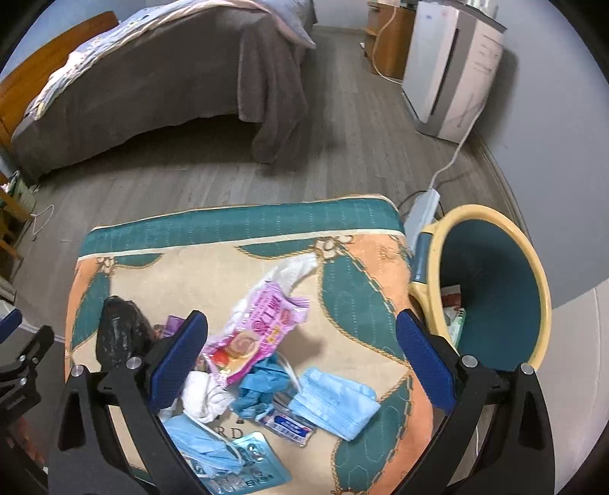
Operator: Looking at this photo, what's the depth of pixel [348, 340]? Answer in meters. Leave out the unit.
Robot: 0.221
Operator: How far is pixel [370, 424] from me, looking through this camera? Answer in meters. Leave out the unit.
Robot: 0.176
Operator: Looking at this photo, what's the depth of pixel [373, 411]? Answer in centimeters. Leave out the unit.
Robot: 15.5
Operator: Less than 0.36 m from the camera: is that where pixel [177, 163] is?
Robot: No.
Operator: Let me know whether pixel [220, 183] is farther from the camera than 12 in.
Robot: Yes.
